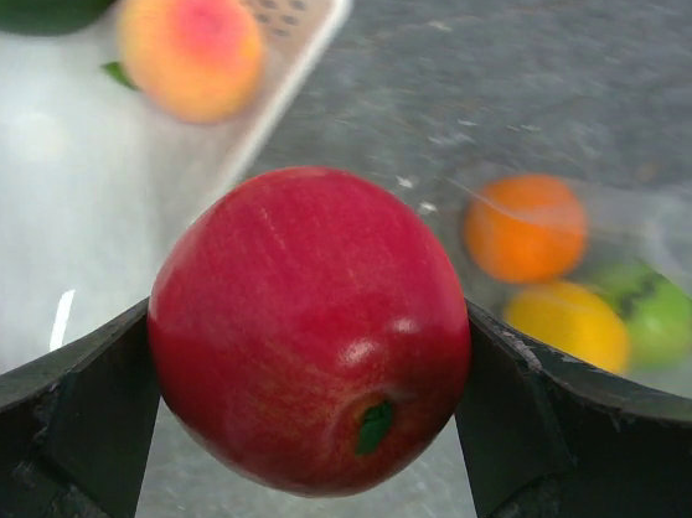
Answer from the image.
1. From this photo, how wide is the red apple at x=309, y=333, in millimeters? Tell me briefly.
Maybe 72mm.
